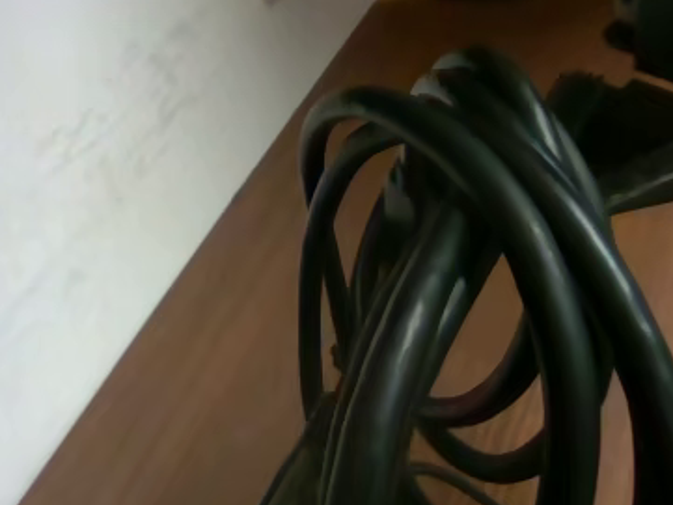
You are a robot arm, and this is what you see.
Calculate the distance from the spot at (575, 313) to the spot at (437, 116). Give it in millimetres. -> 32
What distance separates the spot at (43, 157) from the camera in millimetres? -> 553
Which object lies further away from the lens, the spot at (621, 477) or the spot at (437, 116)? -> spot at (621, 477)
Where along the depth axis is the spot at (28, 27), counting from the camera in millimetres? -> 534
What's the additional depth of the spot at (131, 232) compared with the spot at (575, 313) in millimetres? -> 563
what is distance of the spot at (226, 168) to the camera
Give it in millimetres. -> 740
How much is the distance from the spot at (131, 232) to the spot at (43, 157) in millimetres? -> 118
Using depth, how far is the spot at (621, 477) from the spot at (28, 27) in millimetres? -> 584
